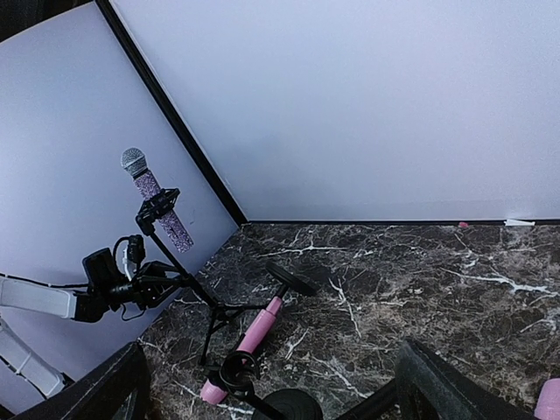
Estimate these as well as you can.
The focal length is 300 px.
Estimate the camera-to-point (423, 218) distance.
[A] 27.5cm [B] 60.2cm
B
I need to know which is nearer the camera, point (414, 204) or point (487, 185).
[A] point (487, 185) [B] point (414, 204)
A
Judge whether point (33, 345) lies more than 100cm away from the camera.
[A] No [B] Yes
A
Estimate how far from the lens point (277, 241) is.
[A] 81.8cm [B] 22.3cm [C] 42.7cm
A
